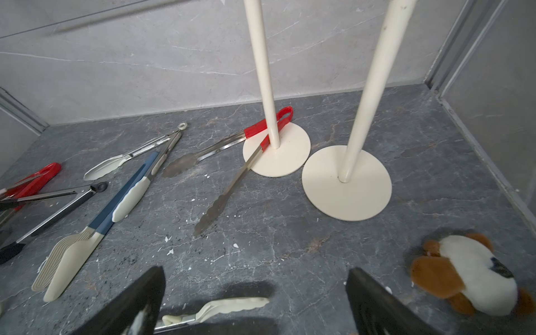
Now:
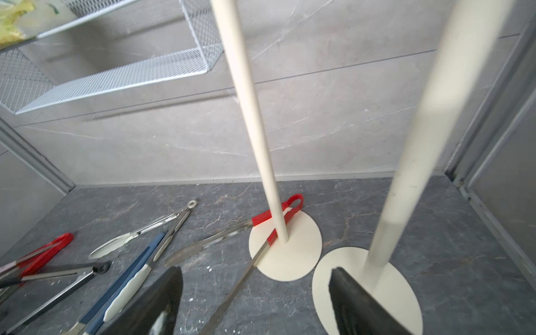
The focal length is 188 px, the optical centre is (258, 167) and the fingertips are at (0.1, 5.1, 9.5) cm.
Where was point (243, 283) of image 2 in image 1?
[239, 181]
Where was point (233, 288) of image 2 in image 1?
[231, 185]
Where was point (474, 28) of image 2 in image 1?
out of view
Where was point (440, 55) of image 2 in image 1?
out of view
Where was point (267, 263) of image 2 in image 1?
[260, 165]
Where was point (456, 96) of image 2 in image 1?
out of view
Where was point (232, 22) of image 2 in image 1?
out of view
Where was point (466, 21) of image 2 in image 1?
out of view
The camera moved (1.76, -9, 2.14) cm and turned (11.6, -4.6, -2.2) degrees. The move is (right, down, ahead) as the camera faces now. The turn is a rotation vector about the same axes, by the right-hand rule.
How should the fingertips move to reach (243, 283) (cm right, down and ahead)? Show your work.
Match in image 1: (239, 181)
Lens distortion: small, but non-square pixels can throw off triangulation
Estimated depth: about 32.0 cm
Right of the camera: about -2.6 cm
Down from the camera: about 18.4 cm
Offset = (right, down, depth) - fingertips = (-2.6, 18.4, 32.0) - (0.1, 5.1, 9.5) = (-2.7, 13.3, 22.5) cm
Between the fingers? no
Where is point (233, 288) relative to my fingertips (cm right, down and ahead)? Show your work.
Match in image 1: (231, 185)
Lens distortion: small, but non-square pixels can throw off triangulation
Estimated depth: about 31.2 cm
Right of the camera: about -4.1 cm
Down from the camera: about 18.7 cm
Offset = (right, down, depth) - fingertips = (-4.1, 18.7, 31.2) - (0.1, 5.1, 9.5) = (-4.2, 13.6, 21.7) cm
Between the fingers? no
